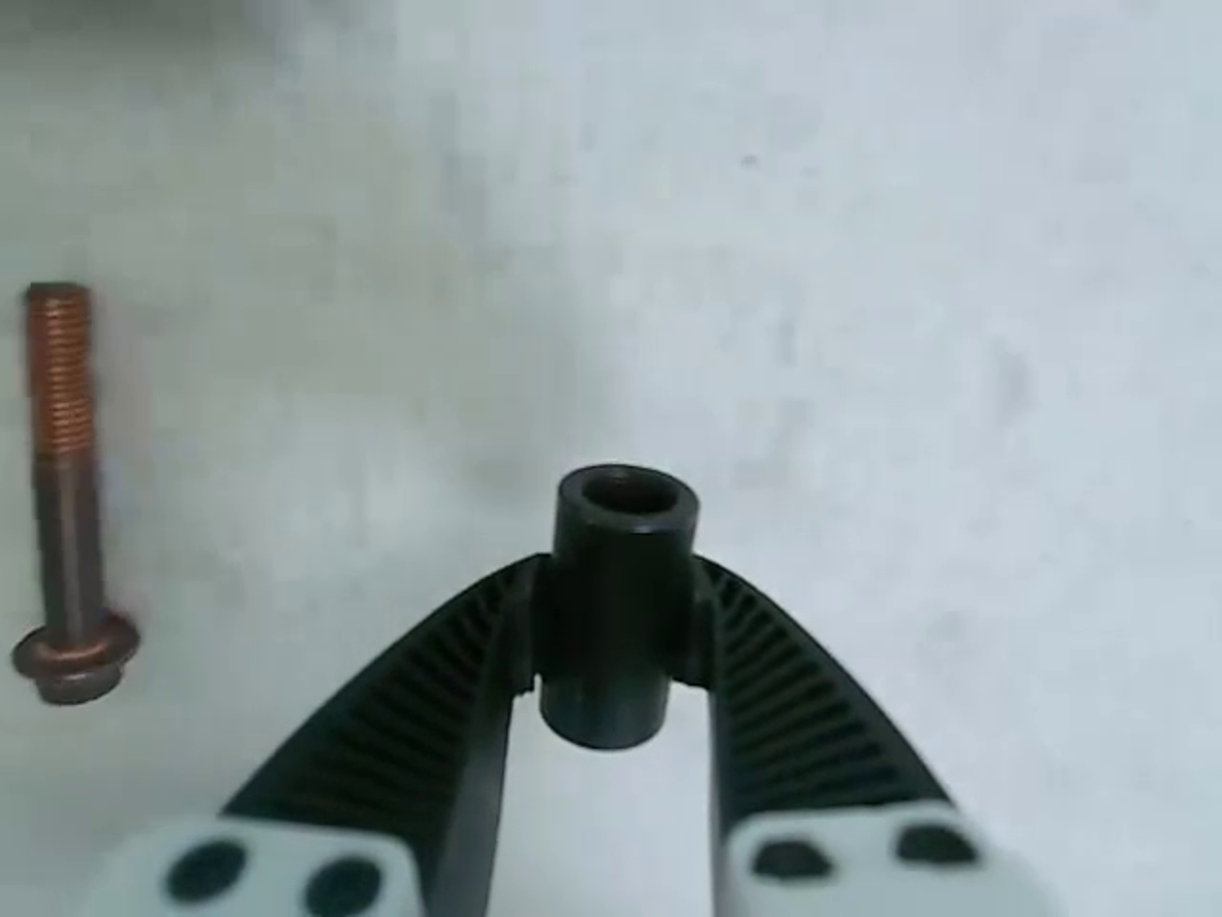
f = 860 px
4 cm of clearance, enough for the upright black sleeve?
Yes.
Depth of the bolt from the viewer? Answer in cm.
Approximately 14.6 cm.
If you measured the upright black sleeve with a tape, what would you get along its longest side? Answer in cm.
Approximately 4.0 cm.
